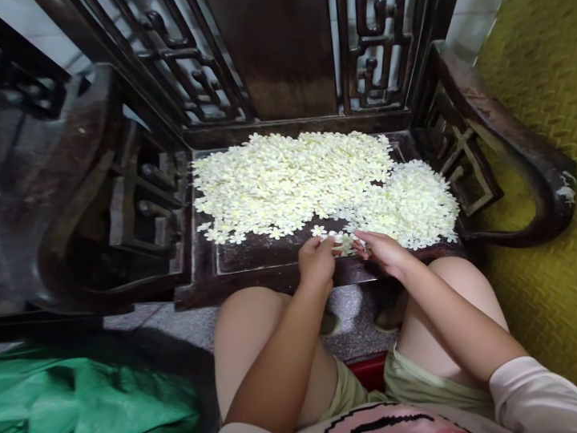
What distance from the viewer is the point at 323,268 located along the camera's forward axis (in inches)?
12.79

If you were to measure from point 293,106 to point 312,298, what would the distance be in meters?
0.528

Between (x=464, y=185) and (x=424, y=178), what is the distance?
90 mm

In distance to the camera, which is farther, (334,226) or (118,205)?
(334,226)

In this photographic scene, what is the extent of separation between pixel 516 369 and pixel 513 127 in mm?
414

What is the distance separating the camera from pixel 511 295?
14.26 inches

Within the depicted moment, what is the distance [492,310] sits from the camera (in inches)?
11.30

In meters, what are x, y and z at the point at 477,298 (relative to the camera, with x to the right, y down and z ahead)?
(0.273, 0.158, 0.300)

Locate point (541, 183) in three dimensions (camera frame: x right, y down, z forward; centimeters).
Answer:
(30.2, -5.8, 24.7)

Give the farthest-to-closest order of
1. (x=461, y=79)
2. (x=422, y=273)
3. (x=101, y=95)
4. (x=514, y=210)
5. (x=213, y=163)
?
(x=213, y=163) > (x=101, y=95) > (x=461, y=79) > (x=514, y=210) > (x=422, y=273)

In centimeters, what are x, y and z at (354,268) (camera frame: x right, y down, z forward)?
(12.8, 13.7, 48.2)

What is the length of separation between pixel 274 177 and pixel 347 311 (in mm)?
569

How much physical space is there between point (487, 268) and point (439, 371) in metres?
0.316

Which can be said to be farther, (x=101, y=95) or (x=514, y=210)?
(x=101, y=95)

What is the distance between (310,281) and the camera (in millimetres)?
313

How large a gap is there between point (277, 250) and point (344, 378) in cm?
32.2

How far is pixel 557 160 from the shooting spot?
0.814 feet

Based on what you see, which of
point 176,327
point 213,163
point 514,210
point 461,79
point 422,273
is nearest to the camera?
point 422,273

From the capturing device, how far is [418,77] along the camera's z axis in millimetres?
518

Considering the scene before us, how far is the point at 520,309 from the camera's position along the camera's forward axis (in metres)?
0.337

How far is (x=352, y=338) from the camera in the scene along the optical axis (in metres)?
0.698

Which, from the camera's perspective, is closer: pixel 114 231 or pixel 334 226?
pixel 114 231

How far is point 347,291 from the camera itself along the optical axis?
30.19 inches
